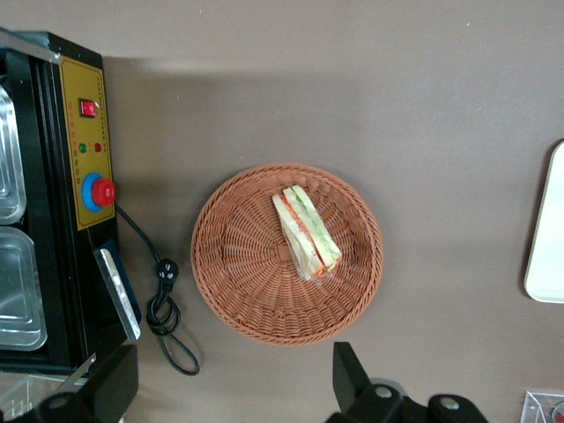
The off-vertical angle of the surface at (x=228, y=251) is 88°.
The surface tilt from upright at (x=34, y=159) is 88°.
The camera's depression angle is 78°.
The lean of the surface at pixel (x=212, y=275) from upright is 35°.
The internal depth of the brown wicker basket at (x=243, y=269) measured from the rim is 4.8 cm.
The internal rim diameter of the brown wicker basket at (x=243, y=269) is 27.1 cm.
